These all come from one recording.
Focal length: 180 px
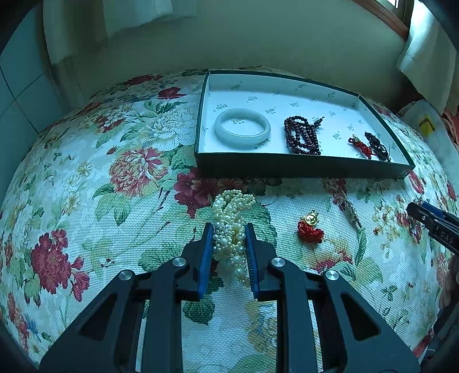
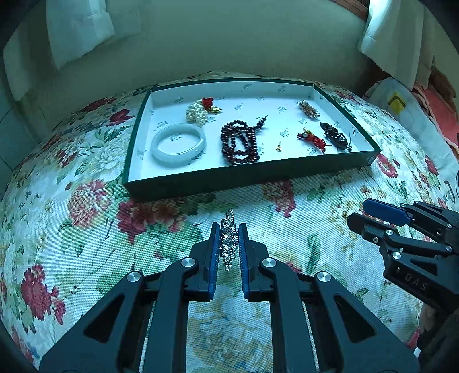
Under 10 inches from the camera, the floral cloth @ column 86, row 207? yes
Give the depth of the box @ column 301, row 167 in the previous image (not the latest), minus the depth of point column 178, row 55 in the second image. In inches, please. -8.7 inches
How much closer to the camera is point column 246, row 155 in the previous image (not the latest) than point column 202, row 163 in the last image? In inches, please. 2.0 inches
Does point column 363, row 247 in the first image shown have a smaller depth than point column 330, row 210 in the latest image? yes
